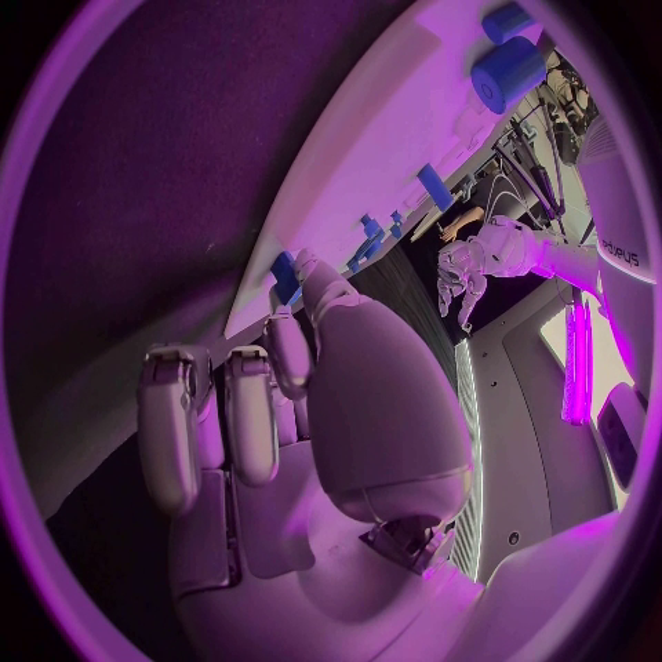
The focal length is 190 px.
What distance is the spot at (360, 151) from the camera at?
2.8 in
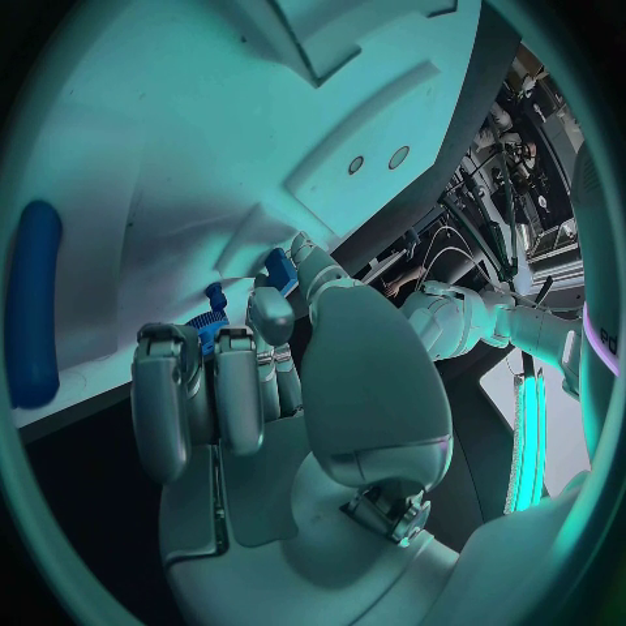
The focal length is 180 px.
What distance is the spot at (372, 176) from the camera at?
4.6 in
